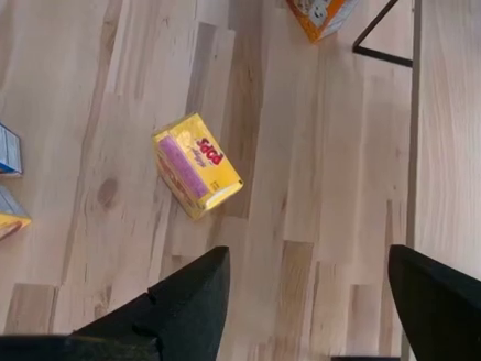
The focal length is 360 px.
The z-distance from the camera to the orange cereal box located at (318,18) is 43.2 centimeters.
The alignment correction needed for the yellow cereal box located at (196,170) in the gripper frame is 7.6 centimeters to the left and 2.1 centimeters down.
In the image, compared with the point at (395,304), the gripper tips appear higher.
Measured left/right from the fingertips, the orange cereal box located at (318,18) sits 3.6 centimeters to the right.
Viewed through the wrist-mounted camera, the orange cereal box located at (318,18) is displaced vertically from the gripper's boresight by 11.0 centimeters up.
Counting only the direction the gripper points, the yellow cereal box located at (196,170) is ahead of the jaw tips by 17.3 centimeters.
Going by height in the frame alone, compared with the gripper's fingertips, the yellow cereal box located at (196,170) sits higher.
